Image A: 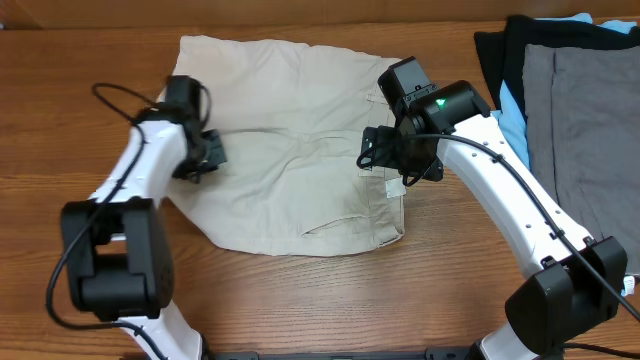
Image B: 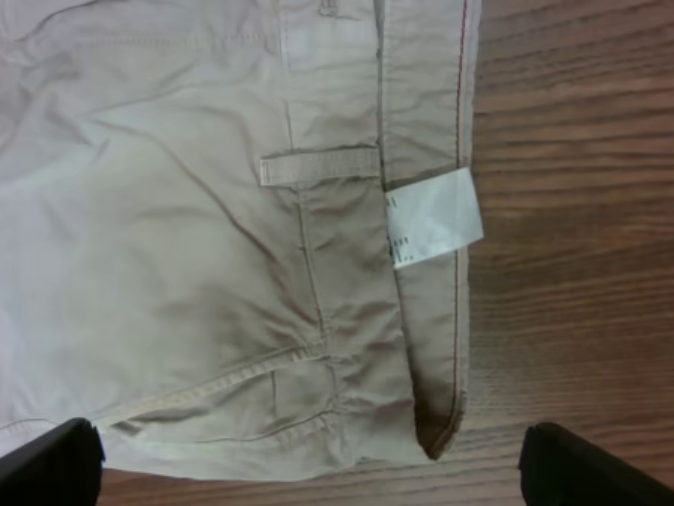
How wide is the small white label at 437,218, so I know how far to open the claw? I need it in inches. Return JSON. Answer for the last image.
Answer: {"answer_in": 1.7}
